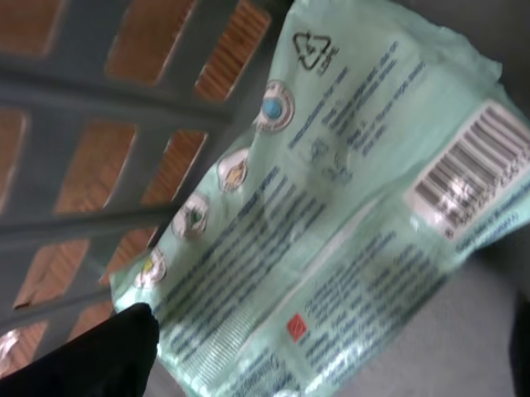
- If the robot picked up the pale green packet seen at (371, 104), which horizontal direction would it need to carry it to reach the white label?
- Right.
- If the white label were picked up and set down at the teal packet seen at (389, 167), which way would it have moved across the image: left or right?
- Left.
- Is a gripper opening of 0.032 m too small to fit around the white label? True or false?
- False.
- Moving the pale green packet seen at (371, 104) toward the teal packet seen at (389, 167): up or down, as seen in the picture?
- Down.
